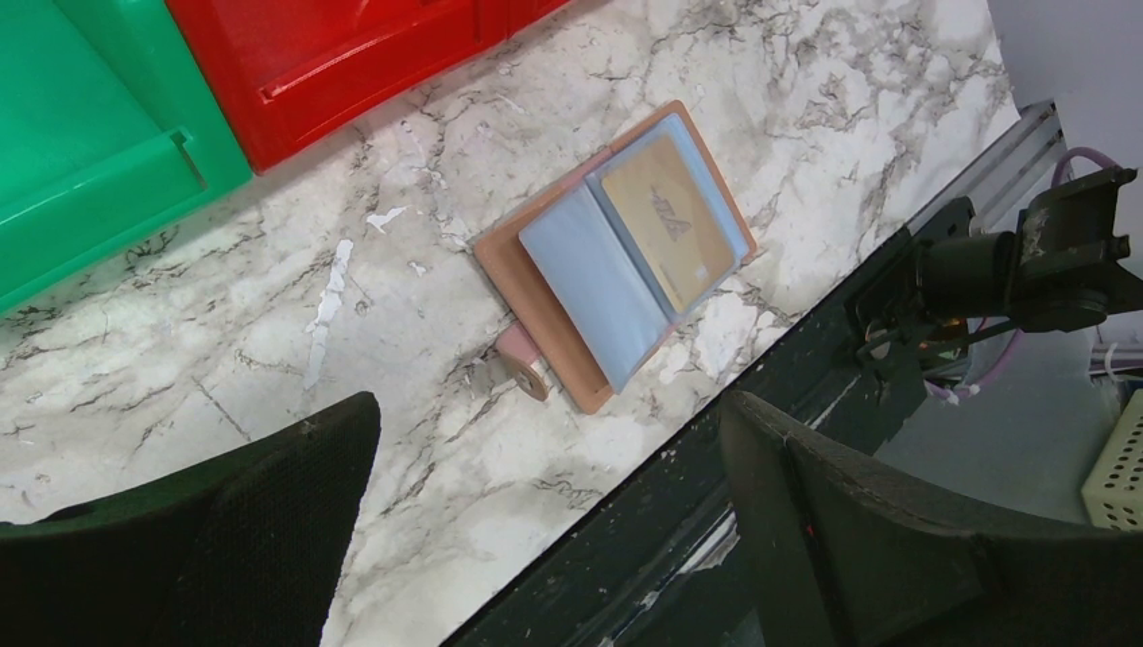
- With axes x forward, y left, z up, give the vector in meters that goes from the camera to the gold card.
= [0.315, -0.039, 0.078]
